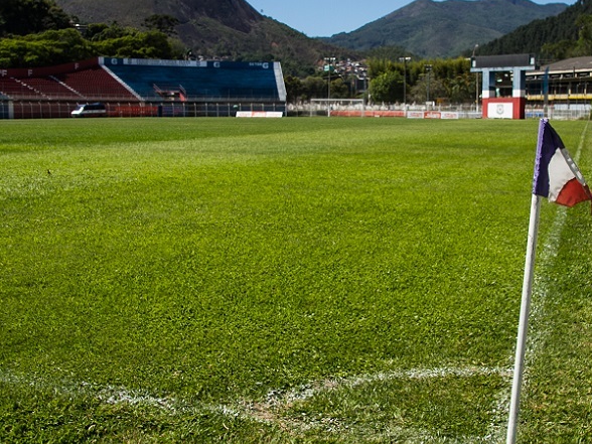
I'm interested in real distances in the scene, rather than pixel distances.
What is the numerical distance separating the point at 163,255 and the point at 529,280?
400cm

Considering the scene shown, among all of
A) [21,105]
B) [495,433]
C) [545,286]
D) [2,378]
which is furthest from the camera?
[21,105]

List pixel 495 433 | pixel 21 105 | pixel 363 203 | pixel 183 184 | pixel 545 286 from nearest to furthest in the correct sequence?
pixel 495 433
pixel 545 286
pixel 363 203
pixel 183 184
pixel 21 105

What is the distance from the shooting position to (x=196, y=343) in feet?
13.9

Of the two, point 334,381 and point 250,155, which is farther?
point 250,155

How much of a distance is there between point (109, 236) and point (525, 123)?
173ft

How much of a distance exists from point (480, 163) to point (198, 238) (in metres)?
10.3

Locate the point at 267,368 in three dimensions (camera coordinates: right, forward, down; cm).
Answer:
(-14, 389, 75)

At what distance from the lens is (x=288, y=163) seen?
51.6 feet

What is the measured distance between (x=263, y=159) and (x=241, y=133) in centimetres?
1569

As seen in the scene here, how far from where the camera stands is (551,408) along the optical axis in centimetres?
343

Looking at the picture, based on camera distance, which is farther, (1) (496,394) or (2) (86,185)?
(2) (86,185)

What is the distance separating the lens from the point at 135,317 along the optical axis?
474 cm

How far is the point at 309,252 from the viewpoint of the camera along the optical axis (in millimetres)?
6618

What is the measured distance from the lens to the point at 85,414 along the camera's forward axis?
341 cm

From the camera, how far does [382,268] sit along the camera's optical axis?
599cm

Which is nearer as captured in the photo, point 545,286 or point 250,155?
point 545,286

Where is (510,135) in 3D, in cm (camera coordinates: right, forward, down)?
(909, 3136, -367)

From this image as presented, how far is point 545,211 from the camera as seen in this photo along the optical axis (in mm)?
8819

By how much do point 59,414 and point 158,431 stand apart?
47cm

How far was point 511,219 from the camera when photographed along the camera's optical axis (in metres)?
8.45

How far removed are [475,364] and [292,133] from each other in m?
28.8

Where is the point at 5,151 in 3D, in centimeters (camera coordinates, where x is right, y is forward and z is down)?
(-692, 1880, -169)
